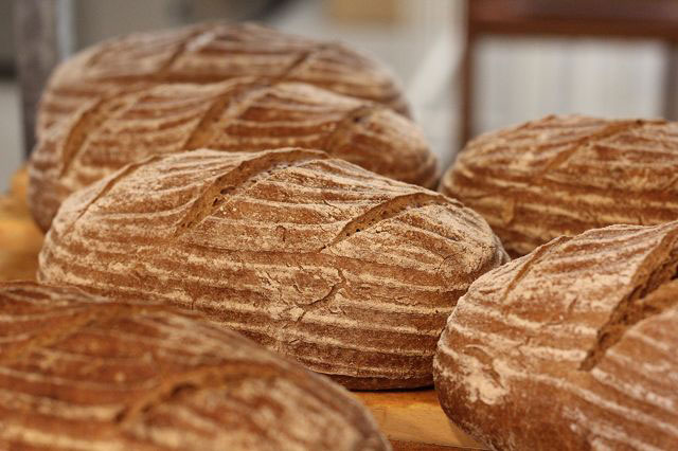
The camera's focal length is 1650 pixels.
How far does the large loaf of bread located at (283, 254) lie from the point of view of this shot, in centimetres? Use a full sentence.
By my estimate, the large loaf of bread located at (283, 254) is 98.9 cm from the camera.
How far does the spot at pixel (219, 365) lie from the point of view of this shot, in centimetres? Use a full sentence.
By my estimate, the spot at pixel (219, 365) is 80.1 cm from the camera.
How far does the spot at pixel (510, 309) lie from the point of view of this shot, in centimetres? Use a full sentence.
By my estimate, the spot at pixel (510, 309) is 91.7 cm from the camera.
